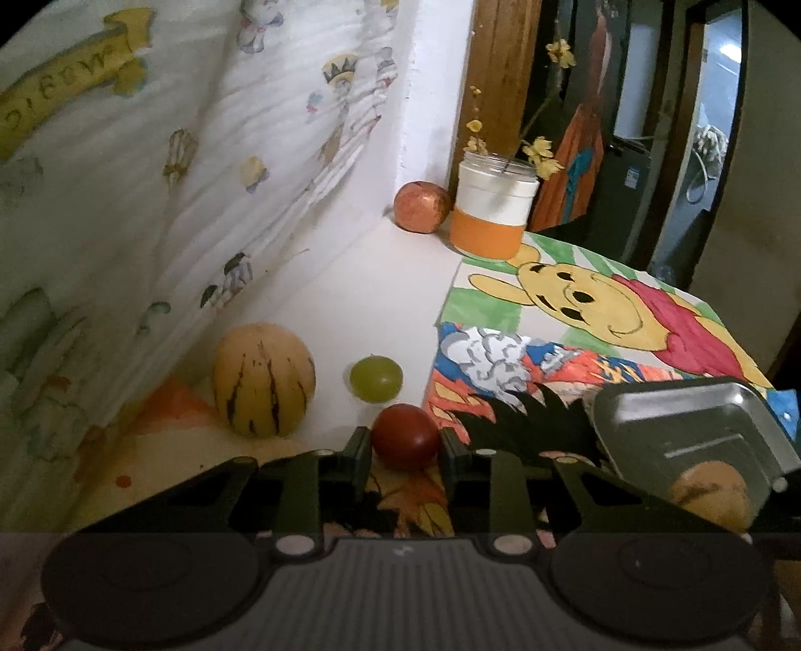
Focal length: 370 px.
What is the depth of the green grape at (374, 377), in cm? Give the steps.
Real size ≈ 2.6 cm
Edge pixels: (374, 355), (374, 404)
Size in pixels = 404 - 355 = 49 px
Distance = focal length · real size / size in pixels = 370 · 2.6 / 49 = 19.6 cm
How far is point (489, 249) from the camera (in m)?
0.37
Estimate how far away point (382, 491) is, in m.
0.15
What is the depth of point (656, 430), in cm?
19.9
